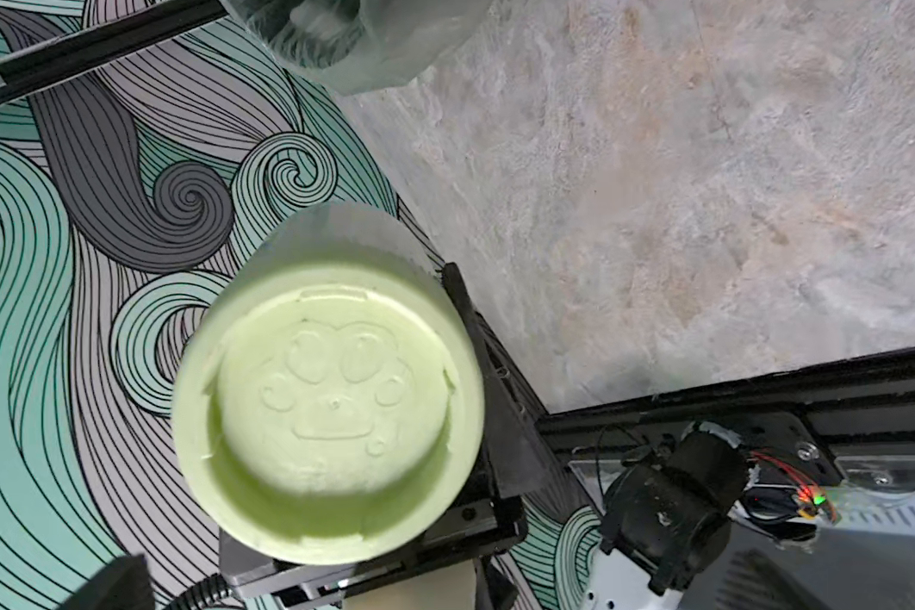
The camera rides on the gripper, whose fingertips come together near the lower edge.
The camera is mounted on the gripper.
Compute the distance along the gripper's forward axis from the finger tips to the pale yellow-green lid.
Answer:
about 5.6 centimeters
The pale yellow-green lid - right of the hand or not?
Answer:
no
